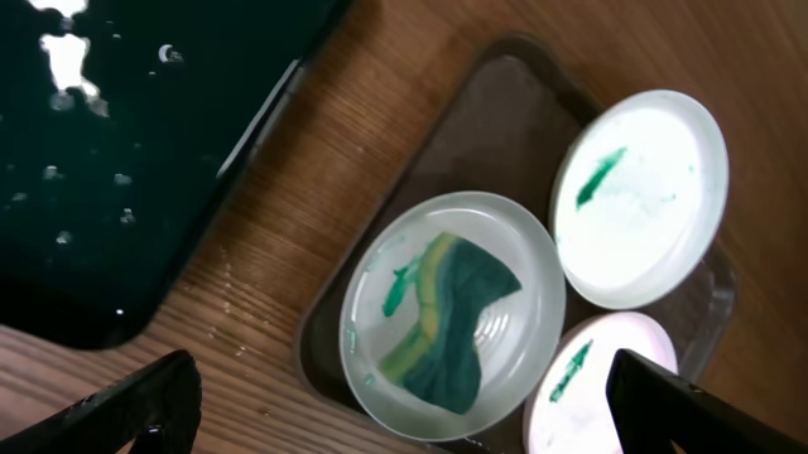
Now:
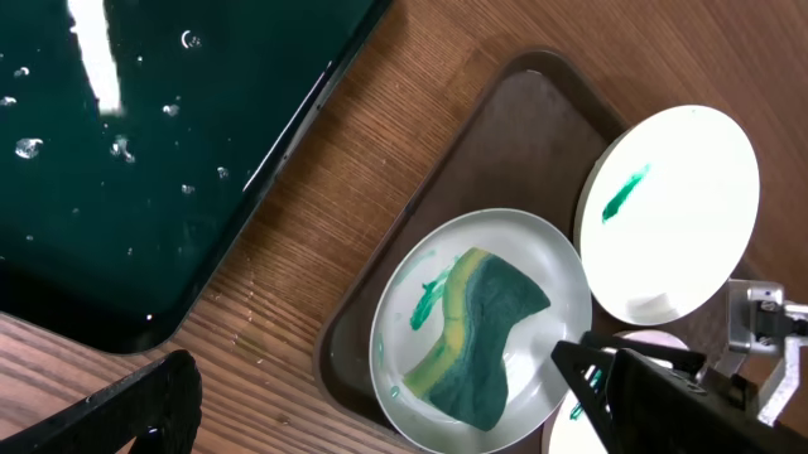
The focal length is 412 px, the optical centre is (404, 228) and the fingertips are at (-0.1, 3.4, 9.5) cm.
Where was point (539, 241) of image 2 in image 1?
[511, 225]
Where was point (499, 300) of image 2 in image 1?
[470, 284]
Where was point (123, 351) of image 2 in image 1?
[93, 347]
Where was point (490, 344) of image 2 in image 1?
[462, 328]
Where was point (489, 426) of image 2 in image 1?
[463, 410]
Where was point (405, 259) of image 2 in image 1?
[375, 244]
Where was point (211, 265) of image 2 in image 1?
[184, 257]
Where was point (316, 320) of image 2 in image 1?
[294, 311]
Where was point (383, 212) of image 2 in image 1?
[360, 201]
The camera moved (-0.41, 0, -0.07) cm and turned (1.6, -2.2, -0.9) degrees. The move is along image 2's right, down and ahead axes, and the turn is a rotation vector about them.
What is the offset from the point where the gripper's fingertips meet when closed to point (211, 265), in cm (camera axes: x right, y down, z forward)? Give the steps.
In image 1: (184, 257)
Lens distortion: small
Without the rotation = (184, 257) rotated by (-1.6, 2.2, 0.9) degrees = (203, 265)
Disparity in x = 203 - 211 = -8 px, too small to triangulate
Depth ≈ 23.3 cm
Right of the camera = (x - centre x) * depth / focal length = (211 - 404) * 23.3 / 412 = -10.9 cm
Down from the camera = (y - centre y) * depth / focal length = (265 - 228) * 23.3 / 412 = 2.1 cm
From the fingertips = (right, down, depth) - fingertips = (-10.9, 2.1, 23.3) - (-0.1, 3.4, 9.5) = (-10.8, -1.3, 13.8) cm
Between the fingers? no
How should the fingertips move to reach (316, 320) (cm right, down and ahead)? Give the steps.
In image 1: (294, 311)
Lens distortion: small
Without the rotation = (294, 311) rotated by (-1.6, 2.2, 0.9) degrees = (309, 321)
Disparity in x = 309 - 316 = -7 px, too small to triangulate
Depth ≈ 27.0 cm
Right of the camera = (x - centre x) * depth / focal length = (316 - 404) * 27.0 / 412 = -5.8 cm
Down from the camera = (y - centre y) * depth / focal length = (320 - 228) * 27.0 / 412 = 6.0 cm
From the fingertips = (right, down, depth) - fingertips = (-5.8, 6.0, 27.0) - (-0.1, 3.4, 9.5) = (-5.7, 2.6, 17.5) cm
Between the fingers? no
